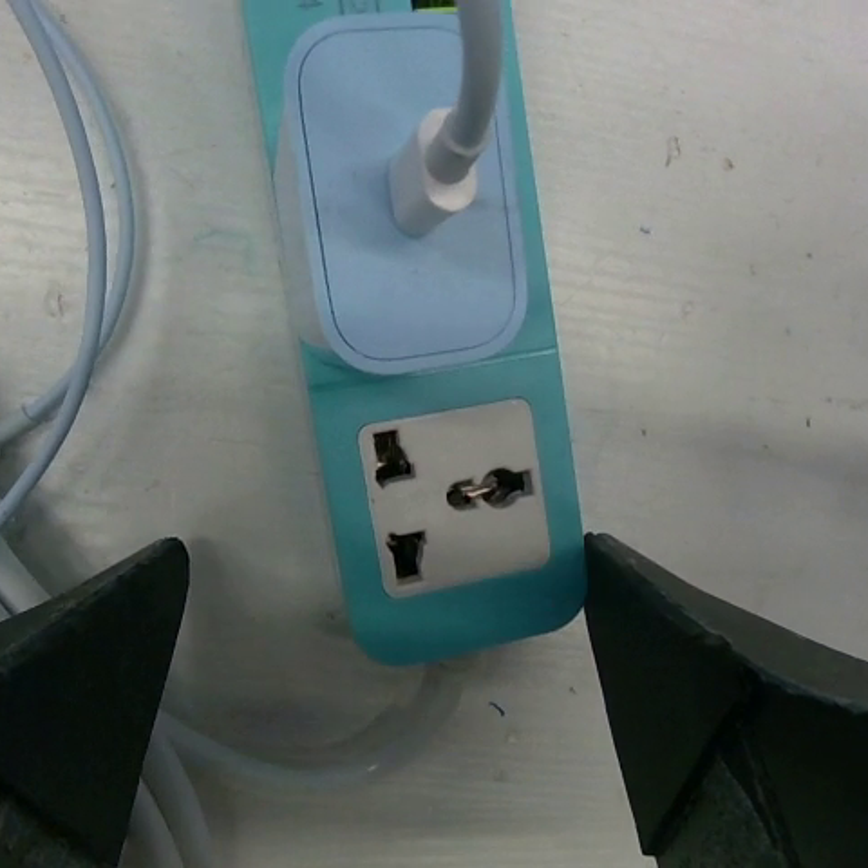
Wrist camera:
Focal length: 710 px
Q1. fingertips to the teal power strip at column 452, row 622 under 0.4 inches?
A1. No.

